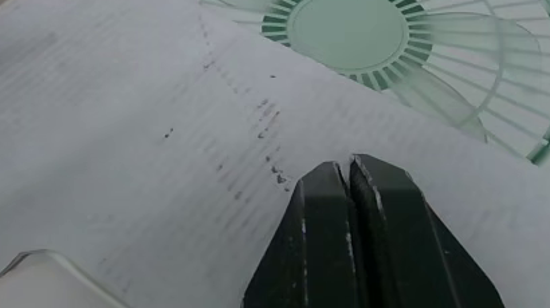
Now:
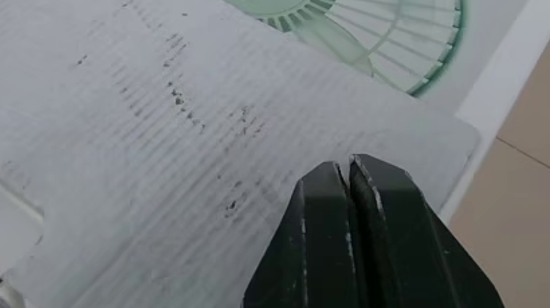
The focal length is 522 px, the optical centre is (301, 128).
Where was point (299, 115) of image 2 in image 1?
hidden
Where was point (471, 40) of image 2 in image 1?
out of view
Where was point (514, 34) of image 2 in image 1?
out of view
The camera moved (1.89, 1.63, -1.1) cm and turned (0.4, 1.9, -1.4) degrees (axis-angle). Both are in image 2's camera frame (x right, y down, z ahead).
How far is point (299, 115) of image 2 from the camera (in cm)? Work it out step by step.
In image 1: hidden, so can't triangulate
Depth by eye ≈ 11.6 cm
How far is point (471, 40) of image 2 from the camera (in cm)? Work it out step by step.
In image 1: out of view, so can't triangulate
Depth by eye ≈ 13.1 cm
